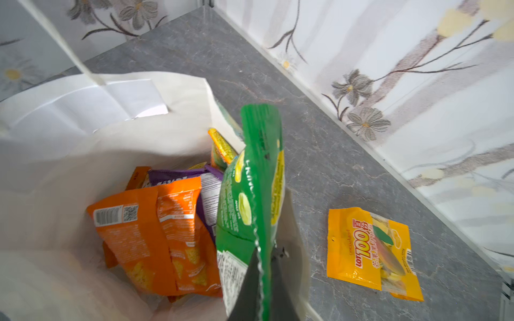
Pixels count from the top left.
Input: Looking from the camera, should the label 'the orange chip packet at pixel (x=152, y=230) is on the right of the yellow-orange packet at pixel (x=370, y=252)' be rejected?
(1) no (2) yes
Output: (2) yes
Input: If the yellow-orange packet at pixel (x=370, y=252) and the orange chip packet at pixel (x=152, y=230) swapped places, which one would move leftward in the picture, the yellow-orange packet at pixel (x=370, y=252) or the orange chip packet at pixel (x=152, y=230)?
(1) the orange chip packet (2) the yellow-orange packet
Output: (2) the yellow-orange packet
